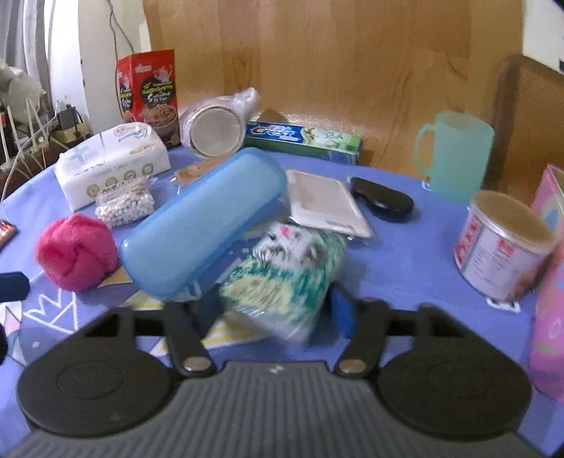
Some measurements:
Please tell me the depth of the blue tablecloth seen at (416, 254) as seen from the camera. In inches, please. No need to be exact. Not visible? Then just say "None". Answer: 7
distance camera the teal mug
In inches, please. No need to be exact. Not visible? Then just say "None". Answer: 10
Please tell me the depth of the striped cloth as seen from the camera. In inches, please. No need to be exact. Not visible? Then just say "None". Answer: None
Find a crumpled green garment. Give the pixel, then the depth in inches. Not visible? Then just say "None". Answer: None
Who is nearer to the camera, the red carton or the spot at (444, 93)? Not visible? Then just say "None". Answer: spot at (444, 93)
